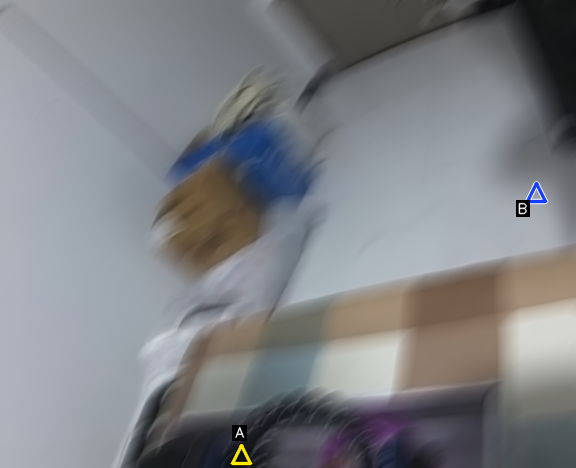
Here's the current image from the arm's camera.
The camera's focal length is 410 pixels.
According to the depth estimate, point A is 4 inches from the camera.
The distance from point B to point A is 36 inches.
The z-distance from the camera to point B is 32 inches.
